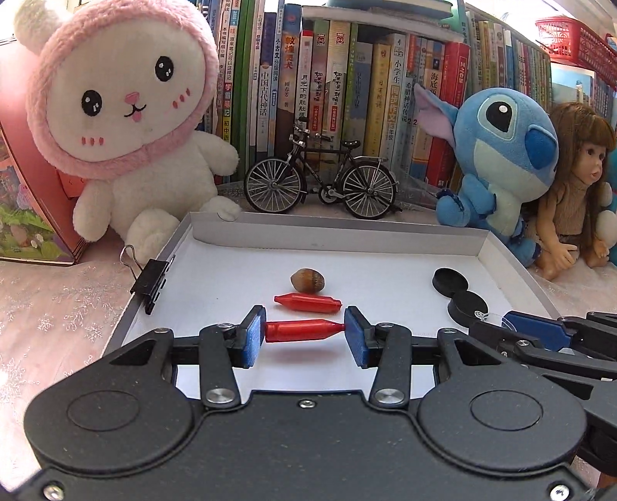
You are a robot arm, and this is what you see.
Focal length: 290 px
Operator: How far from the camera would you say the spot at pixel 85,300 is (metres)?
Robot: The spot at pixel 85,300 is at a depth of 0.176 m.
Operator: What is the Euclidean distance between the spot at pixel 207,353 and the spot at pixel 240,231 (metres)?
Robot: The estimated distance from the spot at pixel 240,231 to the spot at pixel 207,353 is 0.177 m.
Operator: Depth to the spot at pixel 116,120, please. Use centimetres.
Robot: The spot at pixel 116,120 appears at a camera distance of 14.8 cm.
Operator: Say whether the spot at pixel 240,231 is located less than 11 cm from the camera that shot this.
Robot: nope
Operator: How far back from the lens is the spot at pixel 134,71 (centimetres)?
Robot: The spot at pixel 134,71 sits 13.6 cm from the camera.
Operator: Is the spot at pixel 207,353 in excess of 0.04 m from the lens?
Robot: yep
